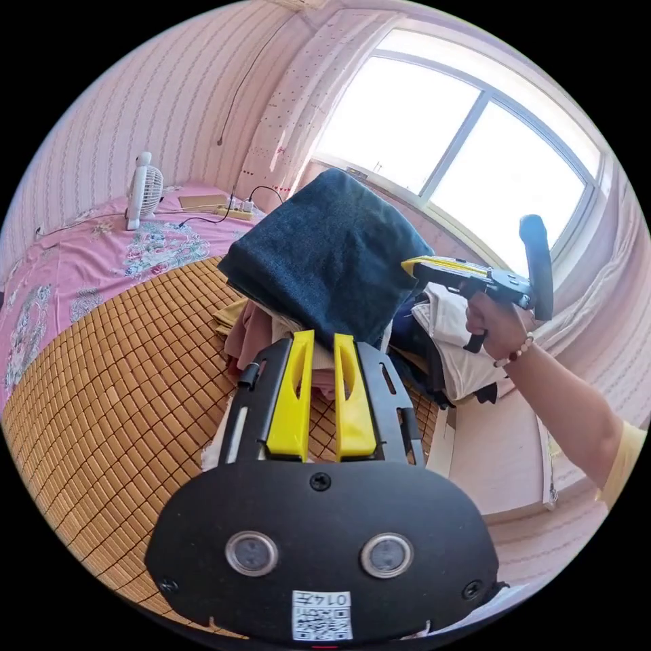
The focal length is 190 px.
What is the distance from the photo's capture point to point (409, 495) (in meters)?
0.040

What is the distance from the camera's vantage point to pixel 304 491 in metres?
0.043

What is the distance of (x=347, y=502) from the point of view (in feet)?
0.132

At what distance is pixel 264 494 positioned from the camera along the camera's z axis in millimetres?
41

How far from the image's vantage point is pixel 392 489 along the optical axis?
43 millimetres

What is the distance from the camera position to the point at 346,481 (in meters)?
0.046

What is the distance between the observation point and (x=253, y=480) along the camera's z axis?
0.144 ft
